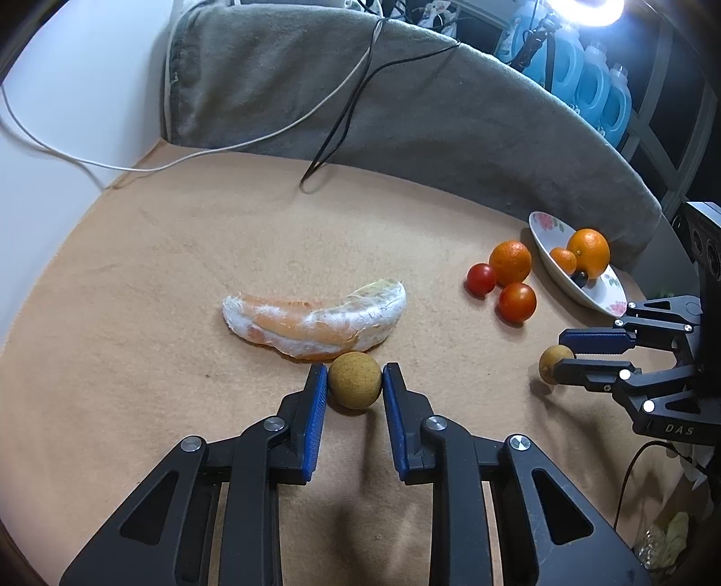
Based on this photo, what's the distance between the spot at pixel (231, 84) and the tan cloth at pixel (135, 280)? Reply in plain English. Straight-line distance, the spot at pixel (231, 84) to the tan cloth at pixel (135, 280): 0.235 m.
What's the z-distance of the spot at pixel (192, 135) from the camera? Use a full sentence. From the viewpoint of this photo, the spot at pixel (192, 135) is 0.254 m away.
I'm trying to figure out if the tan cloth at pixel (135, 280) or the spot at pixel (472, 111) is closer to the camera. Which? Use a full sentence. The tan cloth at pixel (135, 280) and the spot at pixel (472, 111) differ in depth, and the closer of them is the tan cloth at pixel (135, 280).
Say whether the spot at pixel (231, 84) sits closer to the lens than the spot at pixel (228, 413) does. No.
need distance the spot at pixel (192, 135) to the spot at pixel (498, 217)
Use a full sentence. The direct distance between the spot at pixel (192, 135) and the spot at pixel (498, 217) works out to 0.404 m.
